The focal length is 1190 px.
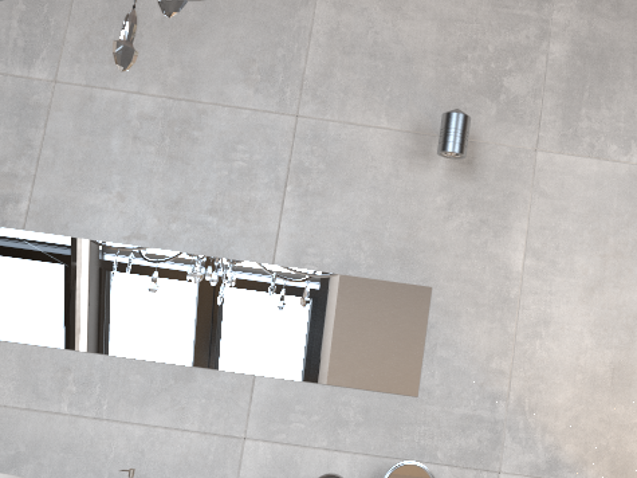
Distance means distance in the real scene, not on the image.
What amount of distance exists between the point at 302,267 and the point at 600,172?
1113mm

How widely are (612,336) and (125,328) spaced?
167 cm

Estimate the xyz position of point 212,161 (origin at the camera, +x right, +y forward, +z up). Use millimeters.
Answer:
(-371, 4241, 274)

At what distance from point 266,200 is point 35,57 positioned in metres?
0.98

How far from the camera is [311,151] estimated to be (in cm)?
423

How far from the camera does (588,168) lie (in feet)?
13.7

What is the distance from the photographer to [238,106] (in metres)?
4.27

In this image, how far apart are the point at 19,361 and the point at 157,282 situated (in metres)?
0.52

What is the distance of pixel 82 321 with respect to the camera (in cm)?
416

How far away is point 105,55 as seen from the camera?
14.2 feet

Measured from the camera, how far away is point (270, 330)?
413 centimetres

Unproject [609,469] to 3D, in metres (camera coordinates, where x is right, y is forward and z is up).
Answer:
(0.99, 4.02, -0.78)

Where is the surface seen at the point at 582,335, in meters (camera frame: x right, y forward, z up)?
(0.92, 4.10, -0.33)

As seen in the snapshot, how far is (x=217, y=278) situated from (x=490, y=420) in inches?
41.4

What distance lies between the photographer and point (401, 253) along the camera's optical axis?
4.17m

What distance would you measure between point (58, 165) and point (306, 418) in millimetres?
1233

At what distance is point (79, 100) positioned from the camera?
4.29 m

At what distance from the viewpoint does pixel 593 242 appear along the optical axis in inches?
163
